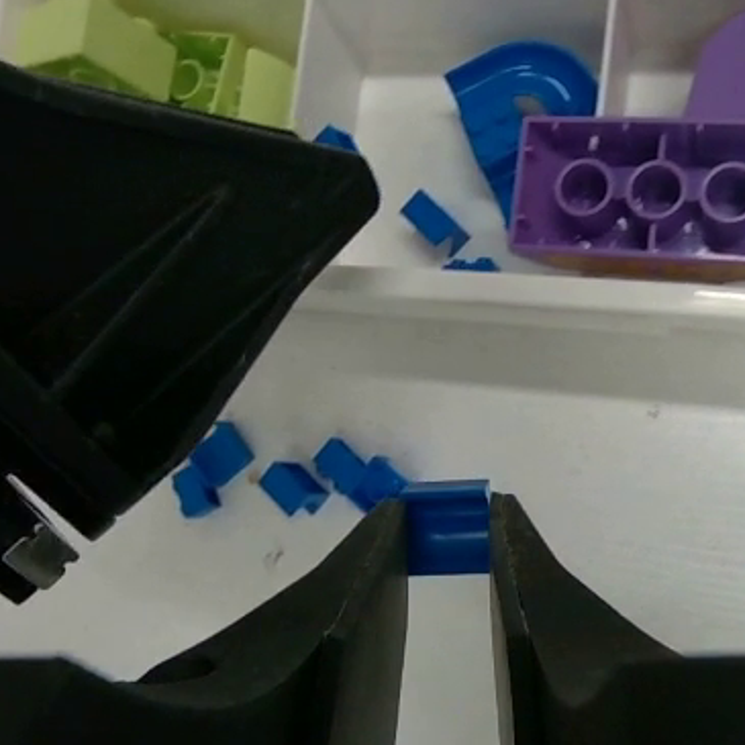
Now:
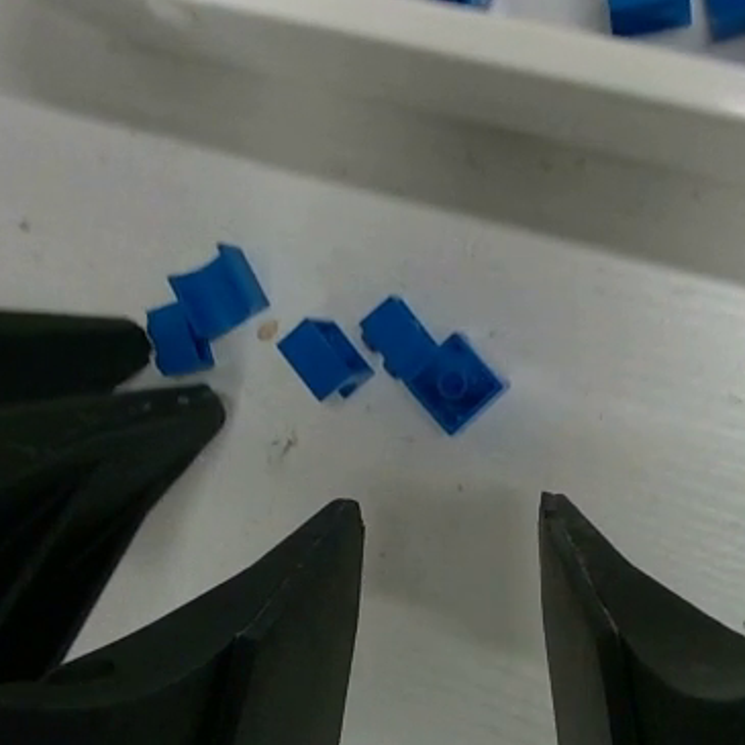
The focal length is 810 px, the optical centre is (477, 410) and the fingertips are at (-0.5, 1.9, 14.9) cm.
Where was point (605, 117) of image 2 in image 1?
[432, 305]
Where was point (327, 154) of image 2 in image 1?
[283, 351]
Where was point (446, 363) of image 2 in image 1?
[372, 478]
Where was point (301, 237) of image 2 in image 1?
[270, 408]
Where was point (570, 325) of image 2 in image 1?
[454, 438]
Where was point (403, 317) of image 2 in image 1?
[341, 450]
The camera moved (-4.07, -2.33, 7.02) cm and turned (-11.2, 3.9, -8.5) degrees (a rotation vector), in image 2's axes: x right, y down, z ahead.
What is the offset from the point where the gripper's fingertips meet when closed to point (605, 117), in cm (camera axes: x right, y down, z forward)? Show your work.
Match in image 1: (432, 305)
Lens distortion: small
Without the rotation = (432, 305) rotated by (11.2, -3.9, 8.5) degrees = (402, 127)
Parallax in x = 402 - 605 = -203 px
Pixels from centre = 402 - 477 = -75 px
Depth = (focal length · move right - pixels from centre · move ahead) / parallax = (810 · (-4.07) - (-75) · 7.02) / (-203) = (-3296.7 - (-526.5)) / (-203) = -2770.2 / (-203) = 13.6 cm
Right of the camera = (x - centre x) · depth / focal length = (605 - 477) · 13.6 / 810 = 2.1 cm
Down from the camera = (y - centre y) · depth / focal length = (117 - 410) · 13.6 / 810 = -4.9 cm
Offset = (right, down, depth) - fingertips = (2.1, -4.9, 13.6) - (-0.5, 1.9, 14.9) = (2.6, -6.8, -1.3) cm
Would closing now pinch that exact spot? no
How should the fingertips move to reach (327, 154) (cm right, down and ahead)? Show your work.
Match in image 1: (283, 351)
Lens distortion: small
Without the rotation = (283, 351) rotated by (11.2, -3.9, 8.5) degrees = (239, 151)
Parallax in x = 239 - 327 = -88 px
Pixels from centre = 239 - 477 = -238 px
Depth = (focal length · move right - pixels from centre · move ahead) / parallax = (810 · (-4.07) - (-238) · 7.02) / (-88) = (-3296.7 - (-1670.76)) / (-88) = -1625.94 / (-88) = 18.5 cm
Right of the camera = (x - centre x) · depth / focal length = (327 - 477) · 18.5 / 810 = -3.4 cm
Down from the camera = (y - centre y) · depth / focal length = (154 - 410) · 18.5 / 810 = -5.8 cm
Offset = (right, down, depth) - fingertips = (-3.4, -5.8, 18.5) - (-0.5, 1.9, 14.9) = (-2.9, -7.7, 3.6) cm
Would closing now pinch that exact spot? no
